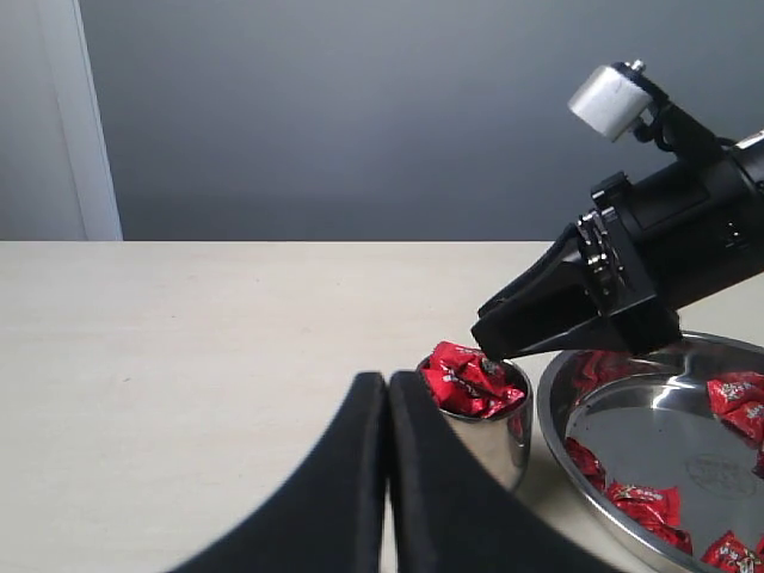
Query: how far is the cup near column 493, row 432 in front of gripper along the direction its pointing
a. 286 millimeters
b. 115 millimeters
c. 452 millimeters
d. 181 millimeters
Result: d
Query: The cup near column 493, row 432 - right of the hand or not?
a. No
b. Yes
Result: b
